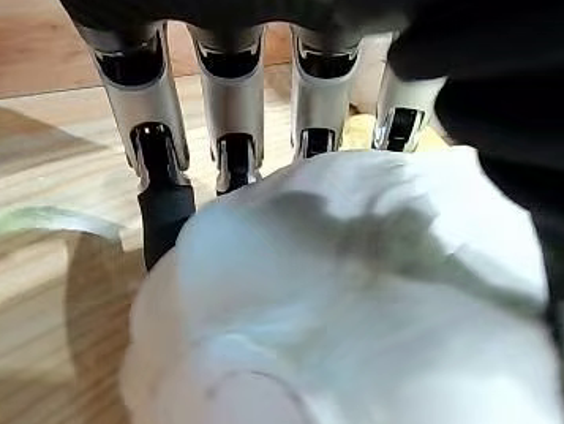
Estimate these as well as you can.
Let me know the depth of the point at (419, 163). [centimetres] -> ~9.2 cm.
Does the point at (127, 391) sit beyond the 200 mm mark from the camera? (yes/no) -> No.
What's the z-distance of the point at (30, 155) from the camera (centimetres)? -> ~18.5 cm.
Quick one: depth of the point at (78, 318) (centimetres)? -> ~14.8 cm.
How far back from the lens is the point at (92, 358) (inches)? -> ~5.6 in.
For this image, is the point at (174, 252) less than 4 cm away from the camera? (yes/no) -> No.
